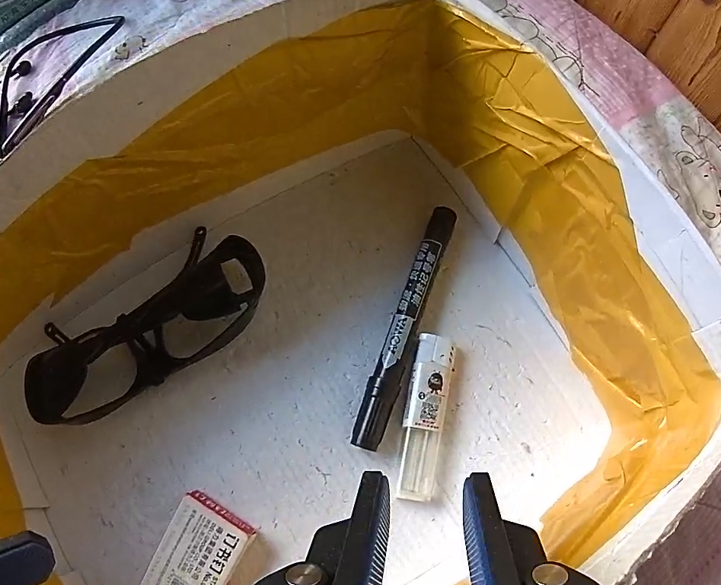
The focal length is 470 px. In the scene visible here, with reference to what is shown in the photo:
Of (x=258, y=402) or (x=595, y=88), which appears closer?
(x=258, y=402)

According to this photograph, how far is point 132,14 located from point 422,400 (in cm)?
43.3

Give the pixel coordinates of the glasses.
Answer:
(150,337)

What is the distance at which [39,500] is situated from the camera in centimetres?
19.5

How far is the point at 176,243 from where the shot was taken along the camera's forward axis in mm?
249

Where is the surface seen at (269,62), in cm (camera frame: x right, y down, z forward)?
(-4.2, -10.3, 18.8)

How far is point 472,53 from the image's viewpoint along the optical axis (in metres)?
0.19

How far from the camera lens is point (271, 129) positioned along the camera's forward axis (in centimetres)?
22.4

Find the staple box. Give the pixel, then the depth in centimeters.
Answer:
(199, 557), 18.0 centimeters

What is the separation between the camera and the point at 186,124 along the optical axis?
0.632 ft

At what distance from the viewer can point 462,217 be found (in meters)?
0.26

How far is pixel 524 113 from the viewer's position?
0.582 feet

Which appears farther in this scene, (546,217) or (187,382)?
(187,382)

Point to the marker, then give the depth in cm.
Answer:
(409,322), 22.4 cm

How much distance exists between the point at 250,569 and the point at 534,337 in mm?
188

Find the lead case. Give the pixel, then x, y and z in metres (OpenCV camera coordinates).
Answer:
[428,413], at (0.031, 0.056, 0.211)

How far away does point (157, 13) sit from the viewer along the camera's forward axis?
1.144 ft

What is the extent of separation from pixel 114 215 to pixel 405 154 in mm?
167

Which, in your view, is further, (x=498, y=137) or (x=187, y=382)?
(x=187, y=382)

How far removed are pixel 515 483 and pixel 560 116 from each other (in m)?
0.17

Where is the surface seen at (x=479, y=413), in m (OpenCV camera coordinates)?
(0.058, 0.059, 0.220)
